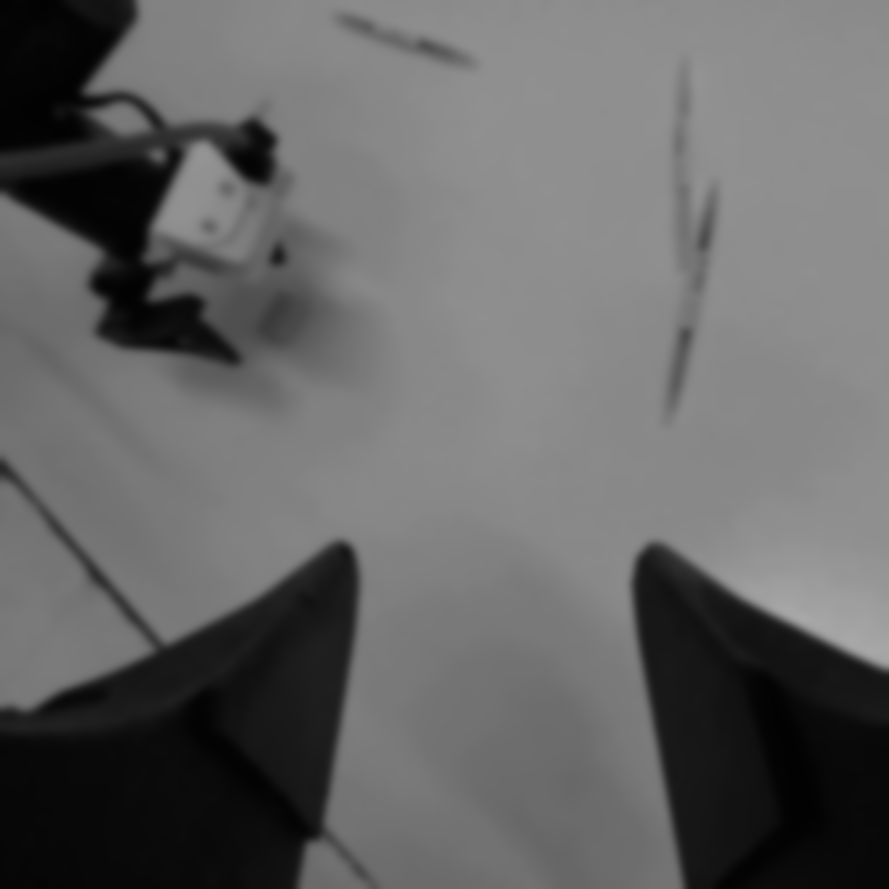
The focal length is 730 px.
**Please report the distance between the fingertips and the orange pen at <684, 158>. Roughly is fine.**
approximately 368 mm

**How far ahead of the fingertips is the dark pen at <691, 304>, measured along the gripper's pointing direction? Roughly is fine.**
approximately 249 mm

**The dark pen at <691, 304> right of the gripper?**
yep

